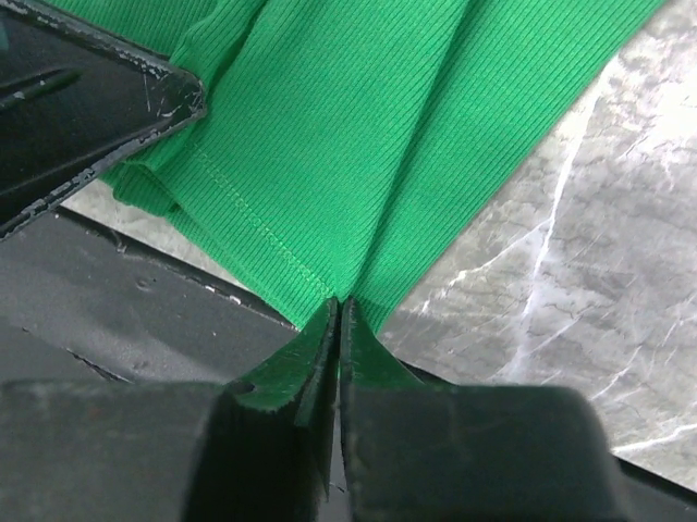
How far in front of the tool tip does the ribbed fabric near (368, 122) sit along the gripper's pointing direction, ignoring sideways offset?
~1.1 inches
